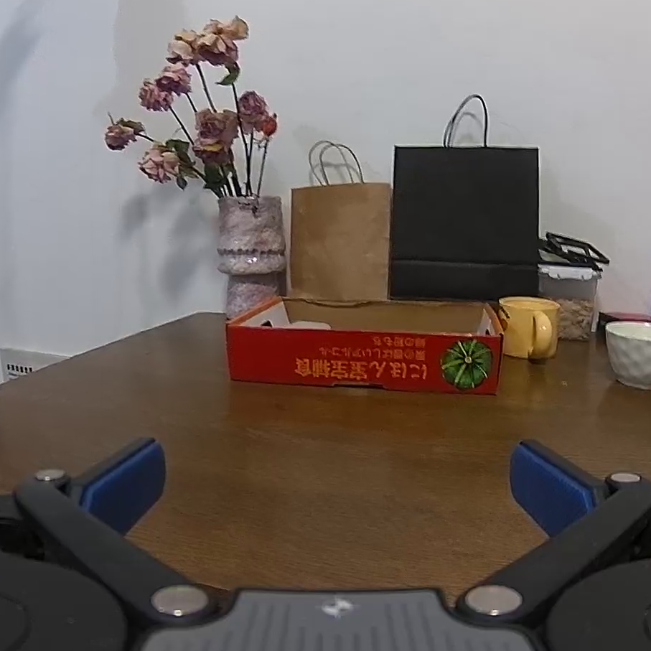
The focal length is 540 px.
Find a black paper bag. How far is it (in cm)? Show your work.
Position in the image: (464, 212)
Opposite edges: (391, 221), (538, 224)
Span in the image = √((538 − 391)² + (224 − 221)²) = 147 px
Physical span ≈ 25.2 cm
Distance = focal length × physical span / span in the image = 540 × 25.2 / 147 = 92.6 cm
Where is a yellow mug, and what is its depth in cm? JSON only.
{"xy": [527, 319], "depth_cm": 74.2}
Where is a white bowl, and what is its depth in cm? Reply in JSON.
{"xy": [647, 355], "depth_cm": 57.3}
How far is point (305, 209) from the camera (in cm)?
102.3
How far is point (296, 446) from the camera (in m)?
0.467
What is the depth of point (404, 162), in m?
0.894
